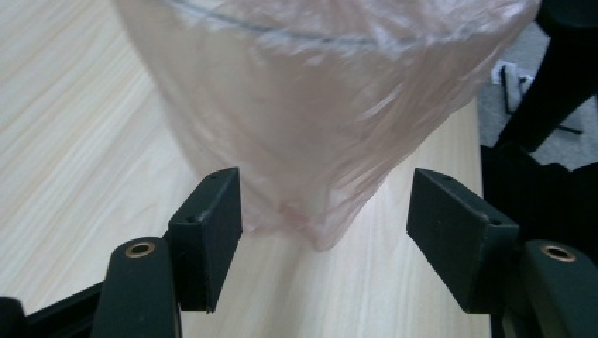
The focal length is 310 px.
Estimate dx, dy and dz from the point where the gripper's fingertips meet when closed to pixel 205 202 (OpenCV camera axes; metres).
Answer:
(-0.034, 0.001, -0.035)

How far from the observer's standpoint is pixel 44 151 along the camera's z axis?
0.742 feet

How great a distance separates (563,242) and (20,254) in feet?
1.416

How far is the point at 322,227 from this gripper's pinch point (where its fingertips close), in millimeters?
101

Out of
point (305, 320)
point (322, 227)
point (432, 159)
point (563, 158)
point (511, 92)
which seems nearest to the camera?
point (305, 320)

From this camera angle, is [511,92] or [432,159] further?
[511,92]

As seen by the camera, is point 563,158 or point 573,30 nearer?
point 573,30

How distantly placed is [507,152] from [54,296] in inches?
22.69

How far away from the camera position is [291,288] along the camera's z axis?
19.4 cm

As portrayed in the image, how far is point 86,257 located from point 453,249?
211 millimetres

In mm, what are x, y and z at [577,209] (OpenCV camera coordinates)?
(267, 38, 292)

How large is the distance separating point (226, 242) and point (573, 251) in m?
0.081

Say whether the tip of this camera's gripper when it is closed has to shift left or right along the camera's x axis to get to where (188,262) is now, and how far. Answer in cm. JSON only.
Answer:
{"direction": "left", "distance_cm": 3.5}

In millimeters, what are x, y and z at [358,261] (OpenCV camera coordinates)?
(40, 62, 207)

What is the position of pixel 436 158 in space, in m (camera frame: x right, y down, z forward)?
(0.115, -0.009, 0.257)

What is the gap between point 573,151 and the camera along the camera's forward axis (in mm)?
1151

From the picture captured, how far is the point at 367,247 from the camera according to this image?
0.213 m

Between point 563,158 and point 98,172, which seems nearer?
point 98,172

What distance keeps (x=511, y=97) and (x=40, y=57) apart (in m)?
1.541

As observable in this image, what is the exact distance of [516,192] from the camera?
35.4 centimetres

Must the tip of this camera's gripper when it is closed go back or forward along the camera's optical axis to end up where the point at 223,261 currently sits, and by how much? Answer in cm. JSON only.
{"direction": "back", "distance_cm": 2.9}

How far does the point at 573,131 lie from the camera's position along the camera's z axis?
1202 millimetres

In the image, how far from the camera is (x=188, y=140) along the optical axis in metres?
0.236

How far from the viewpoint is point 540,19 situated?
13.40 inches

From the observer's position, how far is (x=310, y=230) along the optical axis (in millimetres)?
211

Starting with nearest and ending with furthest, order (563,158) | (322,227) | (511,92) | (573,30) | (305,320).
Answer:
(305,320) < (322,227) < (573,30) < (563,158) < (511,92)

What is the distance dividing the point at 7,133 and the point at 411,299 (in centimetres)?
31.7
